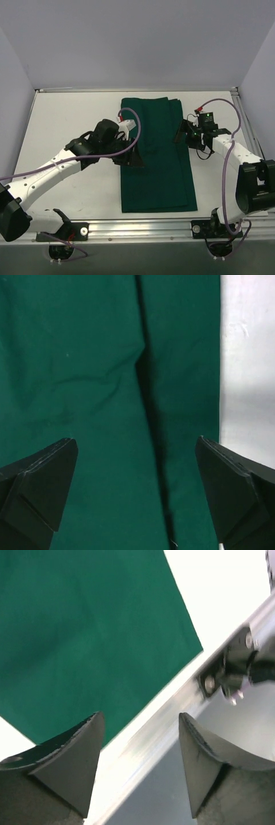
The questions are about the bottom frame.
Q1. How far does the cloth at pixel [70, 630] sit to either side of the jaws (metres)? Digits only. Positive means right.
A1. -0.097

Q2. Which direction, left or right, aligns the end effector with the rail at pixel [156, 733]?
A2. right

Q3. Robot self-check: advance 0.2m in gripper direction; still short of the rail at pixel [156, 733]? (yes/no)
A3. no

